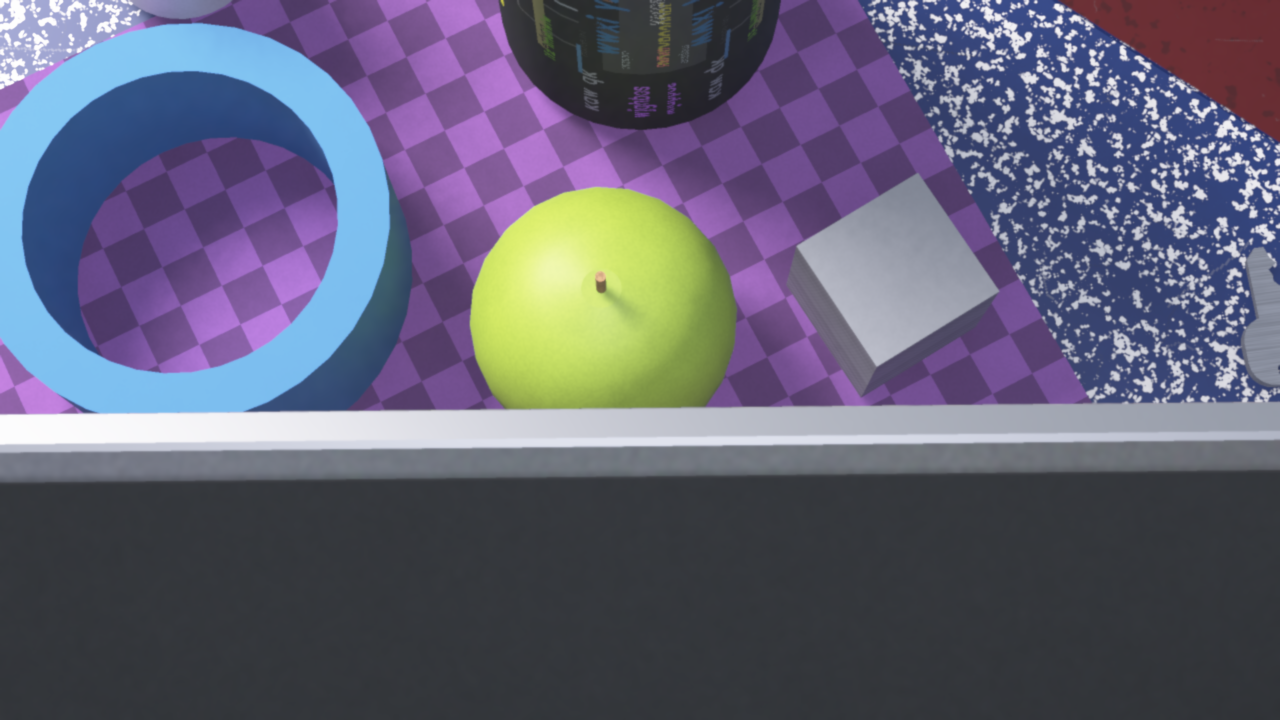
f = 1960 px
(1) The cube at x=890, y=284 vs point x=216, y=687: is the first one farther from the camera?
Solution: yes
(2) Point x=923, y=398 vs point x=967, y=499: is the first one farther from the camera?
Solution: yes
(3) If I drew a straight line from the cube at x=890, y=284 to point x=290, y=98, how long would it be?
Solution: about 15.3 cm
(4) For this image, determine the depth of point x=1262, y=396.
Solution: about 51.2 cm
